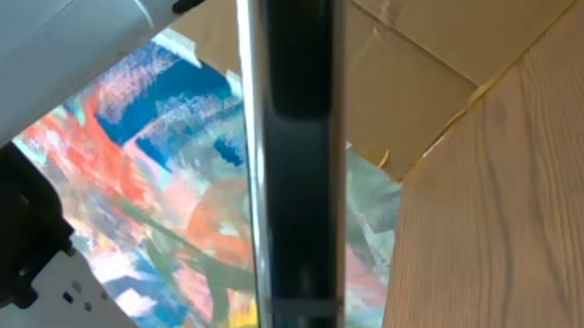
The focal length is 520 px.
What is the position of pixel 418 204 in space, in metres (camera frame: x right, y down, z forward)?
(0.183, 0.058, 0.741)

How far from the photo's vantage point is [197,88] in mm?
890

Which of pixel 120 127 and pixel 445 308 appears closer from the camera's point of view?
pixel 445 308

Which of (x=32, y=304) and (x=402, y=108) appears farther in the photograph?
(x=402, y=108)

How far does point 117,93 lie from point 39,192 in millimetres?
644

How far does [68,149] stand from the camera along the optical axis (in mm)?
1063

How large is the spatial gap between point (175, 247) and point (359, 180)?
47.8 cm

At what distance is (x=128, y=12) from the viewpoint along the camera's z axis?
0.665 ft

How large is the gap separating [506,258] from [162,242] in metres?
0.845

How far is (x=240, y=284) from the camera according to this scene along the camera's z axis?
1.170 meters

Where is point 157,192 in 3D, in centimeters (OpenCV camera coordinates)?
(-27.2, 6.0, 106.6)

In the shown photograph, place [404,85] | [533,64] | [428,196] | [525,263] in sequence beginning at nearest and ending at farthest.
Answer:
[525,263], [533,64], [428,196], [404,85]

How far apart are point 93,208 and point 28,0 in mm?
1015

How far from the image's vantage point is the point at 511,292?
1.436 feet

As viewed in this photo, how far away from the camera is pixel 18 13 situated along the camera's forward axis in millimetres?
211

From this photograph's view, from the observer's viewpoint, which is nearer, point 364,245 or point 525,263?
point 525,263

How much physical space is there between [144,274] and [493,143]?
0.909 m

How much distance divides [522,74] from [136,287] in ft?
3.331

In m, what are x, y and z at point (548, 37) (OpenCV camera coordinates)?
(0.324, -0.159, 0.651)

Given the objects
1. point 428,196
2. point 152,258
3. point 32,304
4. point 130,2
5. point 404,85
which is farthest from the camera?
point 152,258

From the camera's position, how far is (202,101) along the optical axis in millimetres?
904

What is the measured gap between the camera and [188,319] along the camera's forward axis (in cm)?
131.2

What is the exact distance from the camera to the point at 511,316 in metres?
0.420
